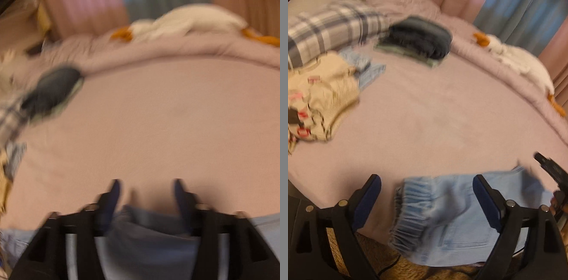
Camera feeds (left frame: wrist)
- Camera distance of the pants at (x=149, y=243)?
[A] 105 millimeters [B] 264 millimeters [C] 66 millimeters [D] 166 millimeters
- [A]
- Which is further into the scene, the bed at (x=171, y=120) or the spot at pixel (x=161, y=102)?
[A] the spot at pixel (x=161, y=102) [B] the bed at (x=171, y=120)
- [A]
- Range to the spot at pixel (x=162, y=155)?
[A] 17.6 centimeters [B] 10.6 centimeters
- [A]
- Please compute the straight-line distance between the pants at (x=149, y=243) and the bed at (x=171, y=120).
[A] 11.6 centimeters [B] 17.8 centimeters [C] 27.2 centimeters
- [B]
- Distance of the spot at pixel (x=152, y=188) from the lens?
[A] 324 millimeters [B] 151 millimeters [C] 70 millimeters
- [B]
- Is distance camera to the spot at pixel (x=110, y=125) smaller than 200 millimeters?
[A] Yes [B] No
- [B]
